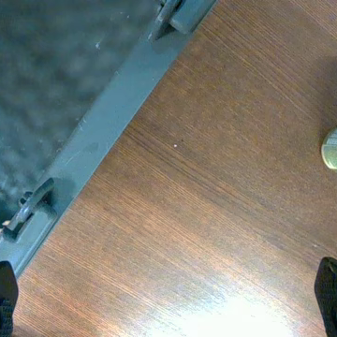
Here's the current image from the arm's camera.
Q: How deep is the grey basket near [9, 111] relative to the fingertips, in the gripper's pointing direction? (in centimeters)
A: 28
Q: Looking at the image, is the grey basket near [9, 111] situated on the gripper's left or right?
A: left
